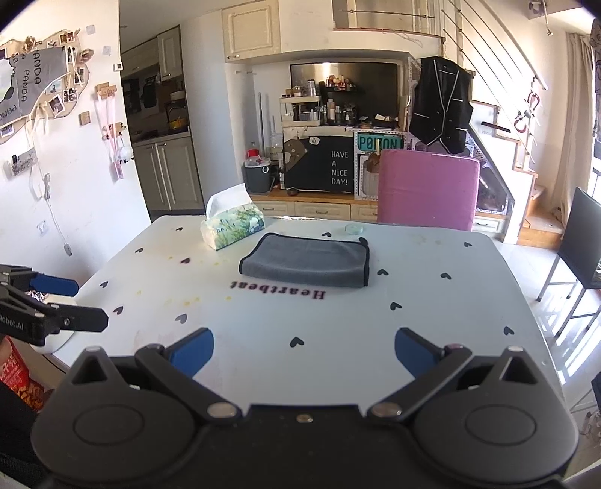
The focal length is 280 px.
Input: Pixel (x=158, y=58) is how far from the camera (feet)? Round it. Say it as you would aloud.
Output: six feet
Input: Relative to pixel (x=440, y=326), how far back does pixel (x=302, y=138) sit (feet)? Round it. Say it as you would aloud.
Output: six feet
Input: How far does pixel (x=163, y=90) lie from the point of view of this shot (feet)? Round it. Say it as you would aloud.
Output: eight feet
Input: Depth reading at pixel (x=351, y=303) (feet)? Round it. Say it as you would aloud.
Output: two feet
